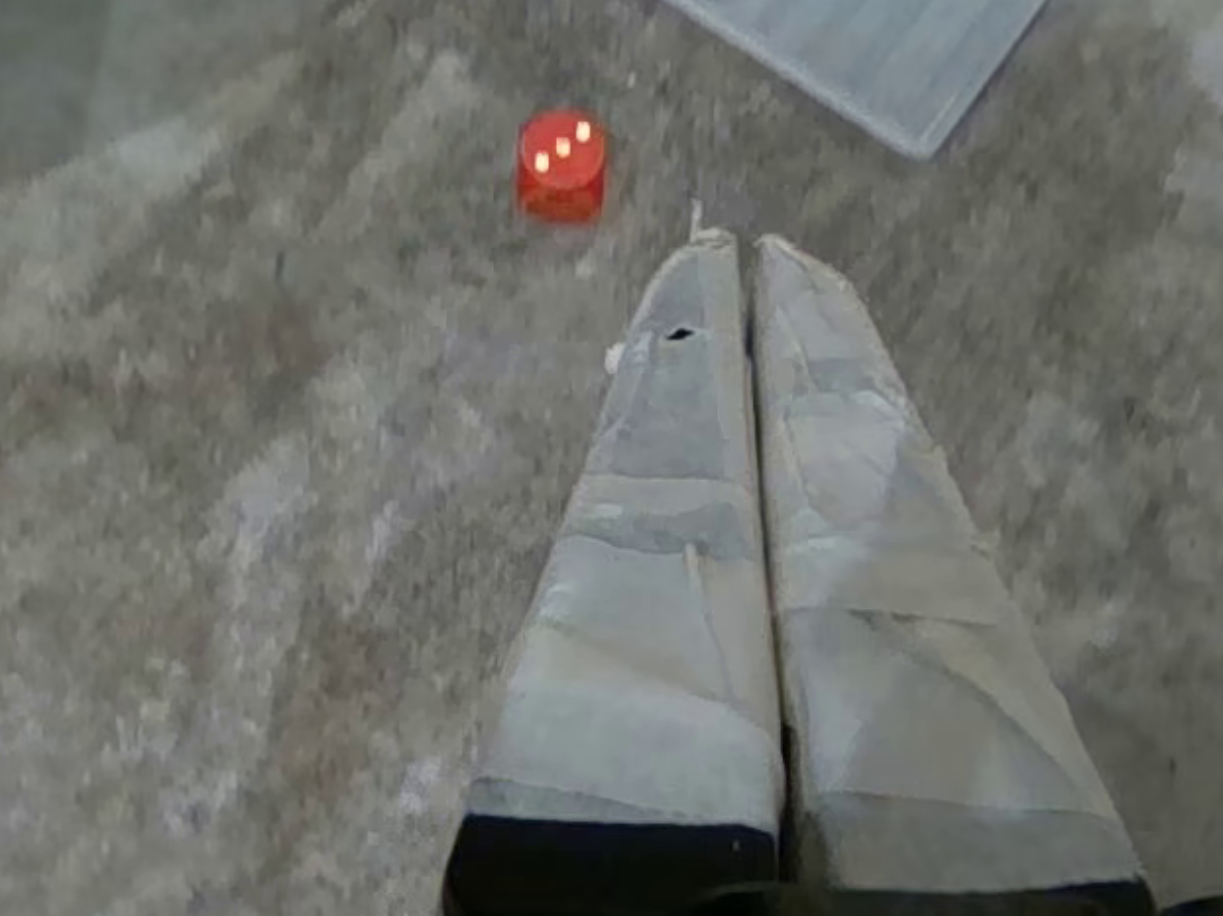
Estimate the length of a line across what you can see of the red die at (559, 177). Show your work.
True size: about 6.1 cm
Opposite edges: (557, 221), (564, 111)
Size in pixels = sqrt((564 - 557)^2 + (221 - 111)^2) = 110 px
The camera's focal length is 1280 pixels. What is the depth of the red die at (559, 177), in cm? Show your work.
Depth = focal length * true size / size in pixels = 1280 * 6.1 / 110 = 71.0 cm
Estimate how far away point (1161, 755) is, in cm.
66.6
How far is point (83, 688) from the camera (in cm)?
64.8
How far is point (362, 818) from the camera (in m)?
0.634
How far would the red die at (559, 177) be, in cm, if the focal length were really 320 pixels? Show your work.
Depth = focal length * true size / size in pixels = 320 * 6.1 / 110 = 17.7 cm
